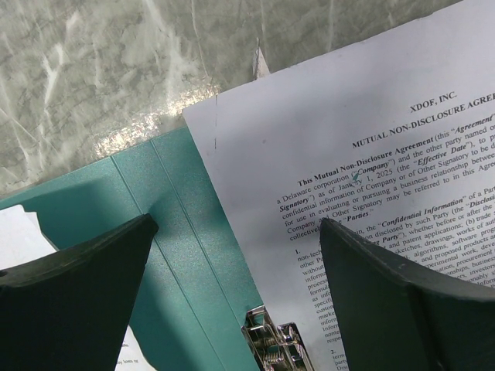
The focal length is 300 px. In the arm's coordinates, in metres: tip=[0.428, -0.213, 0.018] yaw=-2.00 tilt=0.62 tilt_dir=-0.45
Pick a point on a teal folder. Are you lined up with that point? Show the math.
Teal folder: pixel (196, 295)
Where the gripper would land if it went straight down: (234, 221)
Gap right in the image ≈ -0.021 m
Gap up in the image ≈ -0.045 m
Image right, in the arm's axes = (cos(yaw), sin(yaw)) = (cos(-2.00), sin(-2.00)) = (-0.416, -0.909)
Image up, in the arm's axes = (-sin(yaw), cos(yaw)) = (0.909, -0.416)
Move = gap right × image right + gap up × image up = -0.021 × (-0.416, -0.909) + (-0.045) × (0.909, -0.416) = (-0.032, 0.038) m
Goal = tip + move = (0.428, -0.213) + (-0.032, 0.038) = (0.396, -0.175) m
Distance to move = √((-0.032)² + 0.038²) = 0.050 m
Lined up (within 0.02 m)? 0.050 ≥ 0.02, so no
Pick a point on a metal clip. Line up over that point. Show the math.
Metal clip: pixel (277, 347)
Where the gripper would land if it went straight down: (234, 221)
Gap right in the image ≈ 0.024 m
Gap up in the image ≈ -0.079 m
Image right, in the arm's axes = (cos(yaw), sin(yaw)) = (cos(-2.00), sin(-2.00)) = (-0.416, -0.909)
Image up, in the arm's axes = (-sin(yaw), cos(yaw)) = (0.909, -0.416)
Move = gap right × image right + gap up × image up = 0.024 × (-0.416, -0.909) + (-0.079) × (0.909, -0.416) = (-0.082, 0.011) m
Goal = tip + move = (0.428, -0.213) + (-0.082, 0.011) = (0.346, -0.202) m
Distance to move = √((-0.082)² + 0.011²) = 0.083 m
Lined up to begin with (within 0.02 m)? 0.083 ≥ 0.02, so no
